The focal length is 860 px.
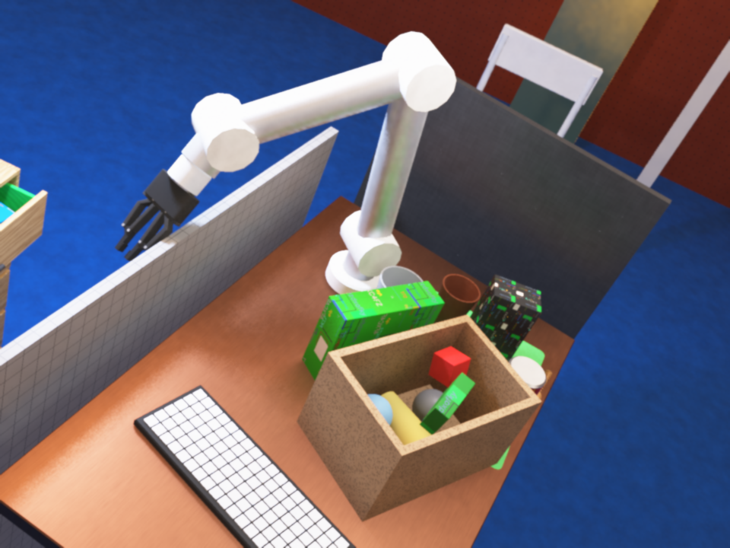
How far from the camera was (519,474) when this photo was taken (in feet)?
9.184

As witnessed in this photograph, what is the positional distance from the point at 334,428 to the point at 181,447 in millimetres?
232

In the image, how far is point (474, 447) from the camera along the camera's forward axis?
4.444ft

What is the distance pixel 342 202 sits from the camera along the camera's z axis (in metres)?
1.912

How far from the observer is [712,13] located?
4.309m

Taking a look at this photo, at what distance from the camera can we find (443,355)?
1.429 m

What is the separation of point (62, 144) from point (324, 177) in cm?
106.4

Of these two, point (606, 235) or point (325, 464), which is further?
point (606, 235)

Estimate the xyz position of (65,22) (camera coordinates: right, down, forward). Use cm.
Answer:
(-135.8, -114.0, 390.6)

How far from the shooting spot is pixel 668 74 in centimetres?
453.4

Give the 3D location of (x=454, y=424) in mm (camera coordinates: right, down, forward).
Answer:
(158, 265, 1520)

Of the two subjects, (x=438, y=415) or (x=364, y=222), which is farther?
(x=364, y=222)

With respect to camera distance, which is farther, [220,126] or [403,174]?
[403,174]

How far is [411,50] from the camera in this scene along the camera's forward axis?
136.7 centimetres

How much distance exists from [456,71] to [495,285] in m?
3.481

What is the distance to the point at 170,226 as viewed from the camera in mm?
1423

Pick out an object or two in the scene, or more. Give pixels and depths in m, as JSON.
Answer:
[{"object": "box", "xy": [507, 313], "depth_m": 1.581}]

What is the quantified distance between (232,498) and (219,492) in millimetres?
20
